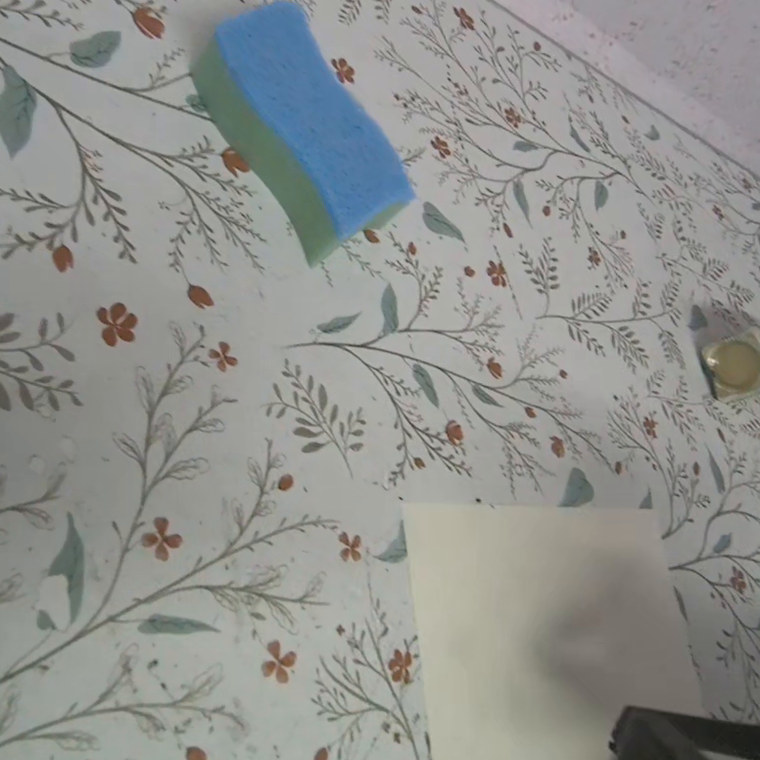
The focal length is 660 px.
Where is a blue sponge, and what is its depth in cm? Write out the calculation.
Location: (291, 119)
Edges: (246, 160), (348, 92)
Size in the image = √((348 - 246)² + (160 - 92)²) = 123 px
Physical size ≈ 5.9 cm
Depth = focal length × physical size / size in the image = 660 × 5.9 / 123 = 31.7 cm
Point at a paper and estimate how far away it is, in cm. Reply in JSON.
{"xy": [552, 625], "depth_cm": 32.6}
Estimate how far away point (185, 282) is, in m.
0.280
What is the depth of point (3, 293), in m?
0.240
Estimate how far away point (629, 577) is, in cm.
36.6
